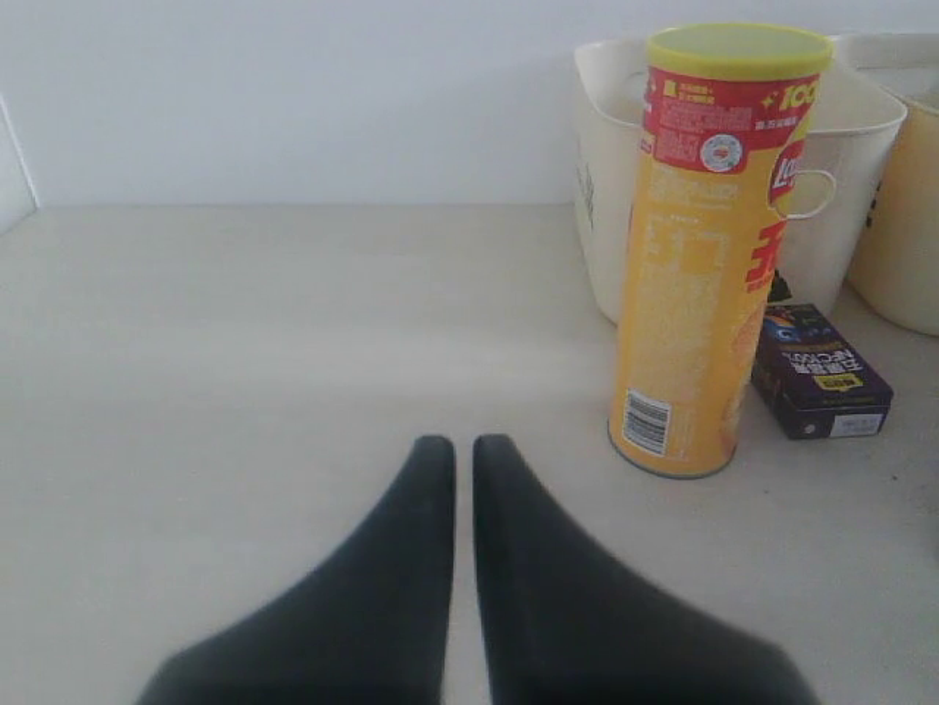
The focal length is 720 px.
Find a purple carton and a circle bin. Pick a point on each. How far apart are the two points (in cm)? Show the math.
Purple carton: pixel (823, 392), depth ≈ 36.9 cm
Circle bin: pixel (895, 268), depth ≈ 46.2 cm
Difference across the image ≈ 11.5 cm
Depth difference = 46.2 − 36.9 = 9.3 cm
Distance = √(difference across the image² + depth difference²) = √(11.5² + 9.3²) = 14.8 cm
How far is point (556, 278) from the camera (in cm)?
55.1
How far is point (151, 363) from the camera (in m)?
0.47
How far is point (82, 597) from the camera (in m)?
0.32
